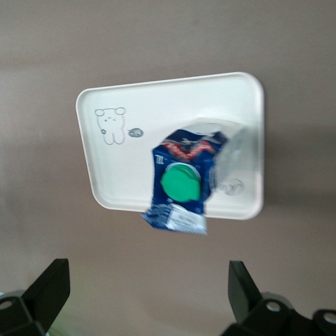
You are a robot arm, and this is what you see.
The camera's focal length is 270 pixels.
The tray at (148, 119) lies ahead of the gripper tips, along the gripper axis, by 0.292 metres.
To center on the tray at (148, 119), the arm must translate left.
